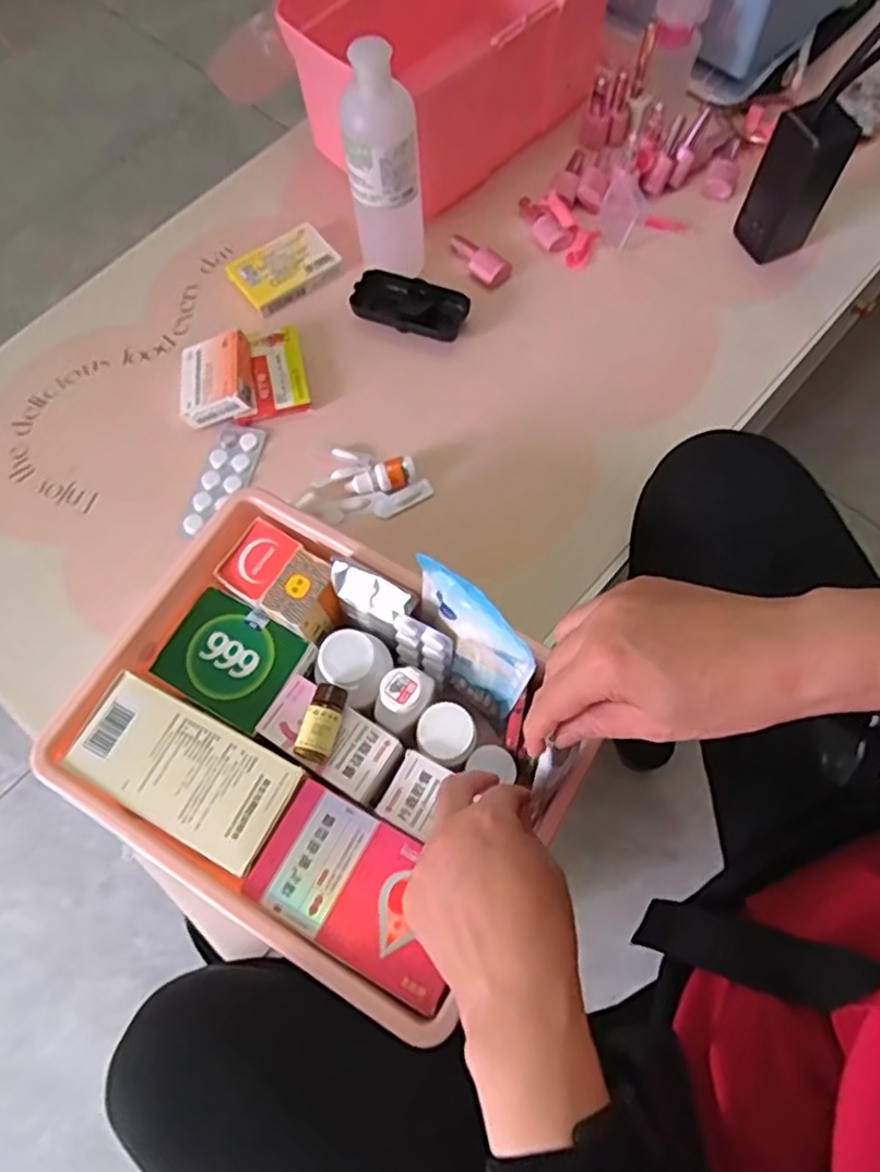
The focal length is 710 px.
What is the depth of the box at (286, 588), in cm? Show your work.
Endpoints: (236, 545), (340, 624)
Real size ~ 9.4 cm
Size in the image = sqrt((340 - 236)**2 + (624 - 545)**2) = 131 px
Depth = focal length * real size / size in the image = 710 * 9.4 / 131 = 50.9 cm
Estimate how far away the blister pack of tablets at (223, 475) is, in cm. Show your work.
Endpoints: (239, 426), (190, 539)
Real size ~ 11.0 cm
Size in the image = sqrt((239 - 190)**2 + (539 - 426)**2) = 123 px
Depth = focal length * real size / size in the image = 710 * 11.0 / 123 = 63.5 cm
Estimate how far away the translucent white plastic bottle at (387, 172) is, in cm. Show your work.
Endpoints: (370, 35), (389, 272)
Real size ~ 20.9 cm
Size in the image = sqrt((389 - 370)**2 + (272 - 35)**2) = 238 px
Depth = focal length * real size / size in the image = 710 * 20.9 / 238 = 62.3 cm
